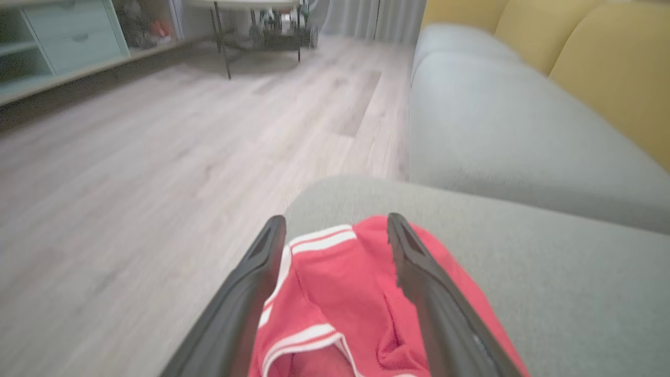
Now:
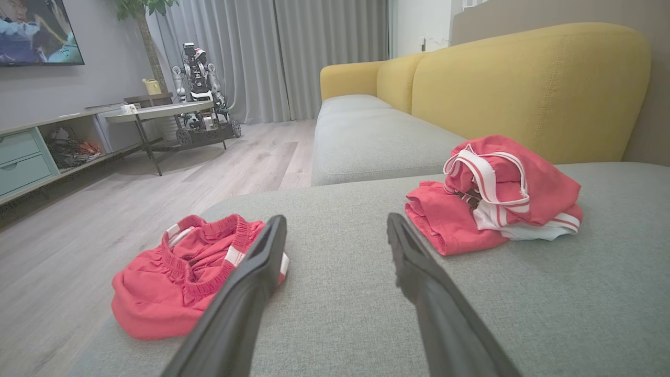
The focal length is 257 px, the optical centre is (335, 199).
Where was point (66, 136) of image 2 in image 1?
[139, 10]
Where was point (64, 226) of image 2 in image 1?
[131, 118]
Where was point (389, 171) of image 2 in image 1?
[559, 191]
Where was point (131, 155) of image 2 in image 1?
[199, 45]
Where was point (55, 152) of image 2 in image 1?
[126, 27]
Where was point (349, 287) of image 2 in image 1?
out of view
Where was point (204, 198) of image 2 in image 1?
[274, 121]
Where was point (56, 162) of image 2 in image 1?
[126, 39]
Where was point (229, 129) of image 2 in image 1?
[307, 37]
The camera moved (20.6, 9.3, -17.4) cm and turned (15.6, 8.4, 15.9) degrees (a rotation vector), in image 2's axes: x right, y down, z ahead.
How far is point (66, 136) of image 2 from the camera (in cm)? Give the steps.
Match in image 1: (139, 10)
Lens distortion: too large to triangulate
Depth ≈ 187.6 cm
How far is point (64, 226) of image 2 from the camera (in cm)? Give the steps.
Match in image 1: (131, 118)
Lens distortion: too large to triangulate
Depth ≈ 128.5 cm
